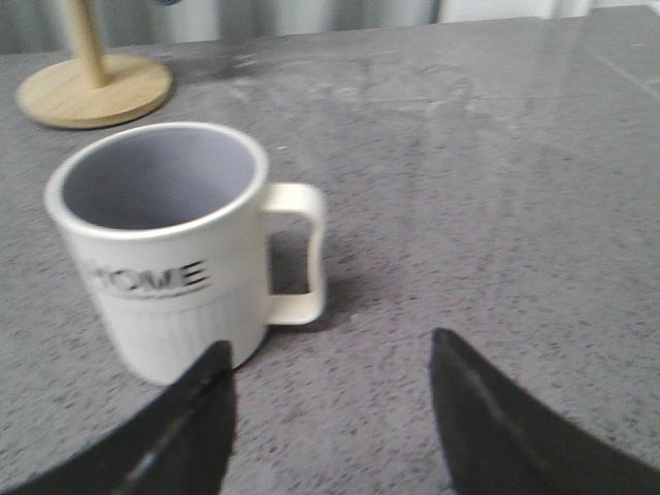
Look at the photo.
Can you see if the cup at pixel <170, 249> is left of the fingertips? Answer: yep
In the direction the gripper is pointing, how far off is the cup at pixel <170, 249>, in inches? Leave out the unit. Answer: 2.2
